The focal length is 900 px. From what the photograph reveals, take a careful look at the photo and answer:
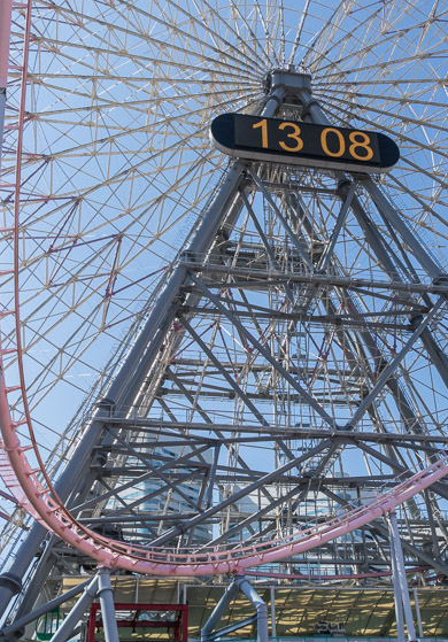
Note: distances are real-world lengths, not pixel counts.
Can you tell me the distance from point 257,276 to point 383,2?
406 inches

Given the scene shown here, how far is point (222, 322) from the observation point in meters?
32.8

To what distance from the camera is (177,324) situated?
29273mm

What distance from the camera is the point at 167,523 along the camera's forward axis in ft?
98.4

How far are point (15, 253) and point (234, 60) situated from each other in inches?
658

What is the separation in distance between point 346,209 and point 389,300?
308 cm

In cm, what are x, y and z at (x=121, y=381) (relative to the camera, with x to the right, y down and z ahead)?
(-262, 155, 2332)

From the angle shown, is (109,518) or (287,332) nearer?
(109,518)

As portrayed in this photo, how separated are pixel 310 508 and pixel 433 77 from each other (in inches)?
1066

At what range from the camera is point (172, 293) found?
24.7 meters

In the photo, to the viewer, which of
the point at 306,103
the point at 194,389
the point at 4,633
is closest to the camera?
the point at 4,633

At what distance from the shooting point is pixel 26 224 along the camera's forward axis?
2677 cm

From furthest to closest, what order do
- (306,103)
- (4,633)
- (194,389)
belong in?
(194,389) → (306,103) → (4,633)

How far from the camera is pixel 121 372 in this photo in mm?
23339

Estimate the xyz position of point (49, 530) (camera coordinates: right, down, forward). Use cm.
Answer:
(-370, 445, 1963)

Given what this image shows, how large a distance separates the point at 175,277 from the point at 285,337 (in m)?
8.21

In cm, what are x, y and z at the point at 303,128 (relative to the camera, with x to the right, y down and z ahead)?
(233, -563, 2600)

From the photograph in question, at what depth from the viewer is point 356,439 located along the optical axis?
78.0ft

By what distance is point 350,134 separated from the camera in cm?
2636

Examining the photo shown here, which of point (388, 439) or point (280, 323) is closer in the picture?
point (388, 439)

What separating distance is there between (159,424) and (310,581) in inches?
310

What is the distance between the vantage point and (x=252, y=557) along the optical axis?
69.7 feet

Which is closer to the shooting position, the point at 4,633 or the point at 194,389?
the point at 4,633
